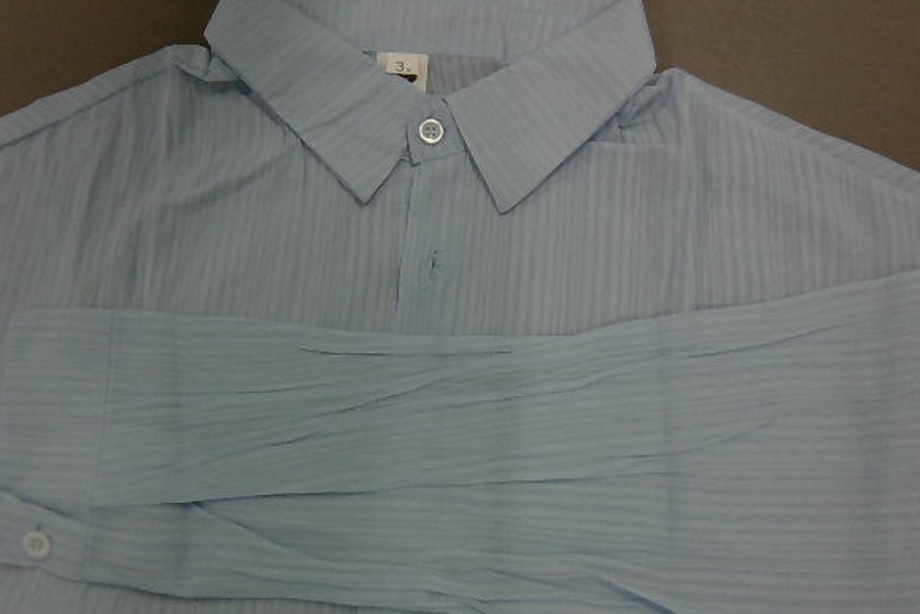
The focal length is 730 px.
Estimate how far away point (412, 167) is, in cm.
35.1
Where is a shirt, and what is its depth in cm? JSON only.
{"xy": [255, 177], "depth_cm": 35.2}
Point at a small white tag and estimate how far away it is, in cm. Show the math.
Position in the image: (409, 66)
Endpoints: (385, 69), (427, 72)
Apparent size = √((427 − 385)² + (72 − 69)²) = 42 px
Actual size ≈ 2.0 cm
Distance from the camera = focal length × actual size ÷ apparent size = 730 × 2.0 ÷ 42 = 34.8 cm
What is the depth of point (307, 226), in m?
0.347
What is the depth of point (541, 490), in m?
0.315
